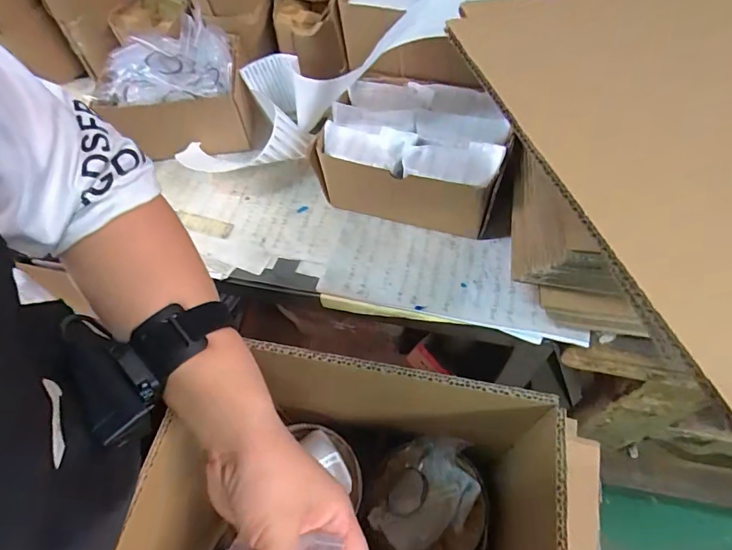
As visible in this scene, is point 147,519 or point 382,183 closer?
point 147,519

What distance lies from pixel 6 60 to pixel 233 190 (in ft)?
1.20

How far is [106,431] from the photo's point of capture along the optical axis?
0.26 metres

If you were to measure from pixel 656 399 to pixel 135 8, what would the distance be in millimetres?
906

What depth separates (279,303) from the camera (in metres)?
0.54

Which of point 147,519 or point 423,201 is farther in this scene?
point 423,201

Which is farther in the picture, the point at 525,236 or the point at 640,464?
the point at 640,464

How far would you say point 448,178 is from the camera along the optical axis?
0.47 m

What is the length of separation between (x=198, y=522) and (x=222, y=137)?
46.6 centimetres

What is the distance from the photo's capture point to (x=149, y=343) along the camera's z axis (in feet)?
0.92

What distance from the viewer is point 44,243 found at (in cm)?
26.0

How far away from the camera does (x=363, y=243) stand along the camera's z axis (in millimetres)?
543

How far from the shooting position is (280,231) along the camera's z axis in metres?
0.56

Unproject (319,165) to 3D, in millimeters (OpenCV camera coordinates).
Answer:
(-55, -130, 524)

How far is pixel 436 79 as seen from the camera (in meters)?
0.54

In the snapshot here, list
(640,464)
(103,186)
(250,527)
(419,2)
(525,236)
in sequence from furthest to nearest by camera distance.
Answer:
(640,464)
(419,2)
(525,236)
(103,186)
(250,527)

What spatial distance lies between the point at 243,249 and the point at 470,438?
0.34 metres

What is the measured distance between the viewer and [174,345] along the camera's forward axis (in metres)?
0.28

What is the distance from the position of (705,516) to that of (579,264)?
3.347 ft

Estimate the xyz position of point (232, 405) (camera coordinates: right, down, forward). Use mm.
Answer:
(-80, 78, 265)

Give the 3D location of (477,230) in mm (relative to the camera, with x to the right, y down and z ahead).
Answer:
(129, -52, 517)

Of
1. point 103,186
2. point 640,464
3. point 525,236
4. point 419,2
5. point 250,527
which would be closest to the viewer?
point 250,527

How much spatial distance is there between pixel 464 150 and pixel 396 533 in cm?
39.4
